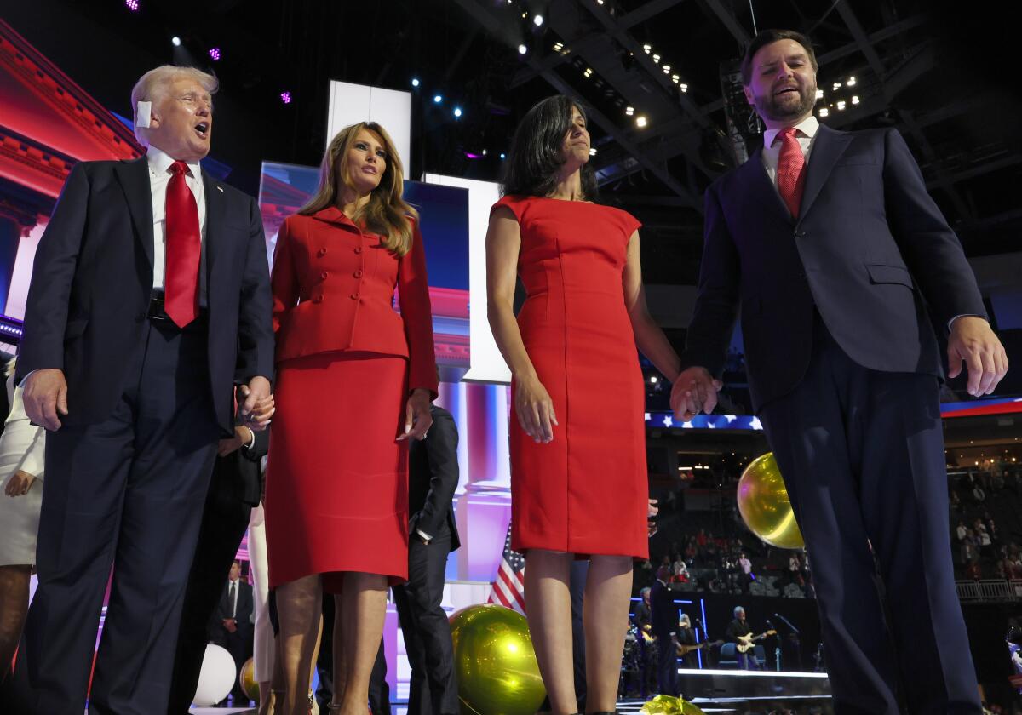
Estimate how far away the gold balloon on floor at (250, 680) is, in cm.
626.6
